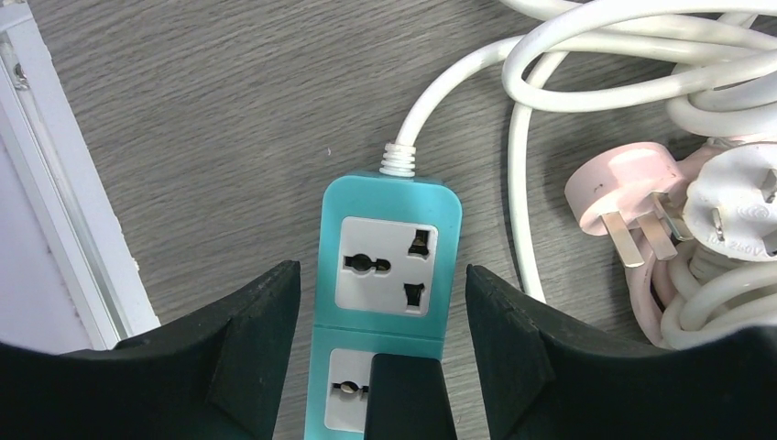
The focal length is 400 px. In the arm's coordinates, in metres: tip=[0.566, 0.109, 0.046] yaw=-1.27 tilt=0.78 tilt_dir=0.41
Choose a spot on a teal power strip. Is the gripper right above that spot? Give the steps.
Teal power strip: at (395, 205)
Where the gripper would land: (381, 269)
Error right in the image ≈ 0.005 m
Error up in the image ≈ 0.024 m
Image right, in the arm's axes = (cos(yaw), sin(yaw)) = (cos(-1.27), sin(-1.27)) = (0.296, -0.955)
Image up, in the arm's axes = (-sin(yaw), cos(yaw)) = (0.955, 0.296)
Move = error right · image right + error up · image up = 0.005 · (0.296, -0.955) + 0.024 · (0.955, 0.296) = (0.024, 0.002) m
New position = tip + move = (0.566, 0.109) + (0.024, 0.002) = (0.590, 0.111) m
Length of the move = √(0.024² + 0.002²) = 0.024 m
Lined up (within 0.02 m)? 0.024 ≥ 0.02, so no
